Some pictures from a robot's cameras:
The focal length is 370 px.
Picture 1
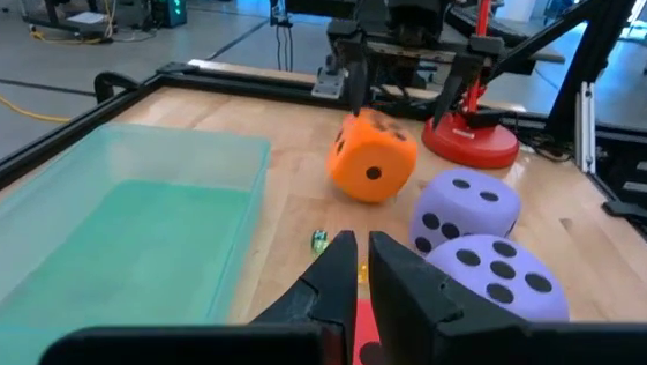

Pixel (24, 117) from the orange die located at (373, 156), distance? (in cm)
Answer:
269.8
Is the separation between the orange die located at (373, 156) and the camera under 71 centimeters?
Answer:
yes
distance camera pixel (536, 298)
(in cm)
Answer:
23.7
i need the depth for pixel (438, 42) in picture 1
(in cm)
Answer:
39.4
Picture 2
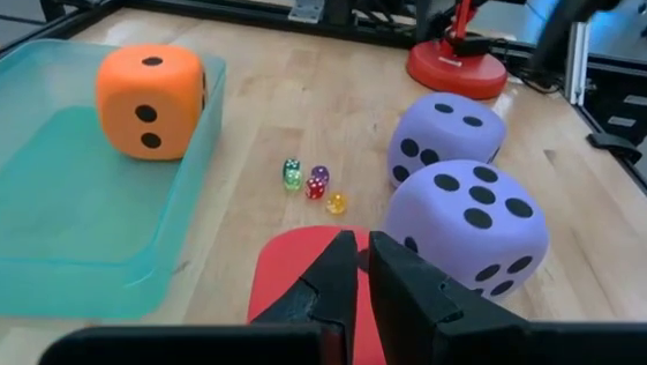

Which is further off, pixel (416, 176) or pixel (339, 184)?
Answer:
pixel (339, 184)
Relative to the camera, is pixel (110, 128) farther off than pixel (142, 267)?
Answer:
yes
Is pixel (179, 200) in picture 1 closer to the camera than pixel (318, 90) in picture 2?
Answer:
yes
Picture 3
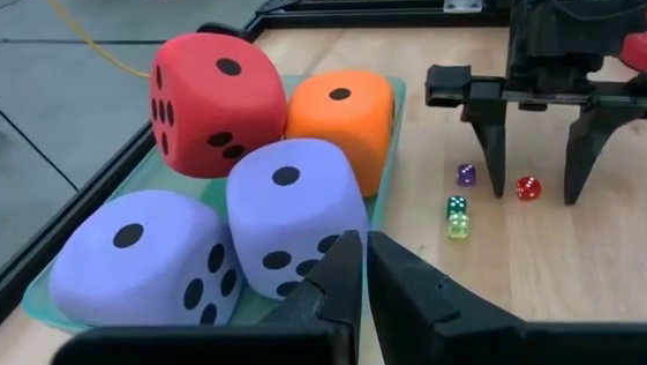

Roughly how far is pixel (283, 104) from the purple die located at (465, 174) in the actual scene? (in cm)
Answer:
15.8
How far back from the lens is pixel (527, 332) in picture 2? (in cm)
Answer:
3.7
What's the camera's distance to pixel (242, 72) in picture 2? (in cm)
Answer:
49.6
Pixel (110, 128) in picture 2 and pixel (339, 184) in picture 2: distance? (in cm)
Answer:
20.4
